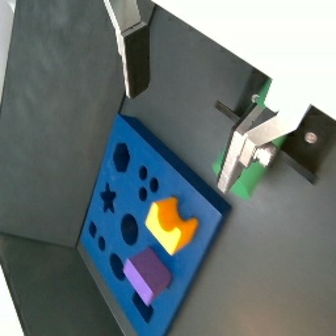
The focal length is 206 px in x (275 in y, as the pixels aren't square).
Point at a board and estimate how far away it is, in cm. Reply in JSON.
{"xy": [131, 197], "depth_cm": 36.0}
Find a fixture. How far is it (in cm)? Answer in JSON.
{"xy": [305, 147], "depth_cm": 25.3}
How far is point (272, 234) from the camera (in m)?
0.283
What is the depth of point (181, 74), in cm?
35.5
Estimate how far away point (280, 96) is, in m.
0.091
